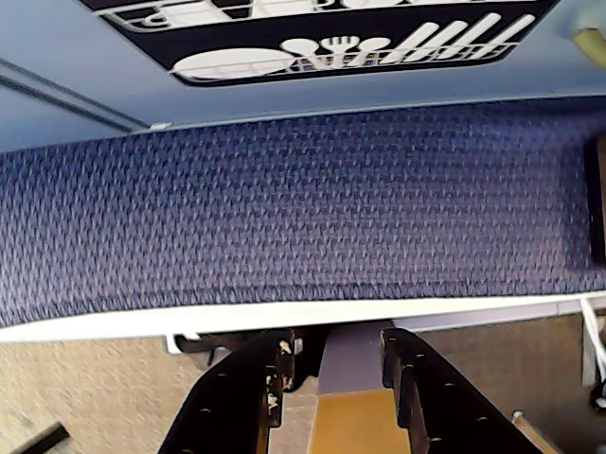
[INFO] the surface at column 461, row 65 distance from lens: 26 cm
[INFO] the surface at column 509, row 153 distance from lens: 31 cm
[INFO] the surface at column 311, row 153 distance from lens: 32 cm
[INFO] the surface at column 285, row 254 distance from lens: 32 cm
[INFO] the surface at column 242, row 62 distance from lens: 24 cm
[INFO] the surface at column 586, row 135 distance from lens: 31 cm
